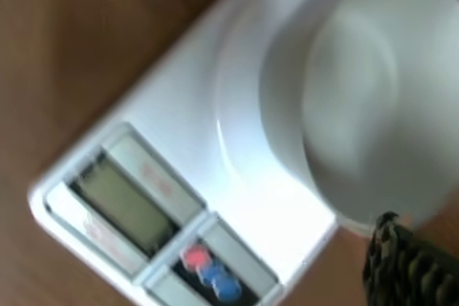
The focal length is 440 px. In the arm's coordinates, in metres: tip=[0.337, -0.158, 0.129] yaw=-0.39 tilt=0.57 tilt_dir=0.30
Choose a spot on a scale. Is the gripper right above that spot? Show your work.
Scale: at (213, 155)
Where the gripper would land: (51, 136)
Offset right in the image ≈ 0.078 m
Offset up in the image ≈ -0.012 m
Image right, in the arm's axes = (cos(yaw), sin(yaw)) = (cos(-0.39), sin(-0.39)) = (0.925, -0.380)
Image up, in the arm's axes = (-sin(yaw), cos(yaw)) = (0.380, 0.925)
Move = offset right * image right + offset up * image up = 0.078 * (0.925, -0.380) + (-0.012) * (0.380, 0.925) = (0.068, -0.041) m
Target = tip + move = (0.337, -0.158) + (0.068, -0.041) = (0.405, -0.199) m
Distance to move = sqrt(0.068^2 + (-0.041)^2) = 0.079 m
Lined up (within 0.02 m)? 0.079 >= 0.02, so no
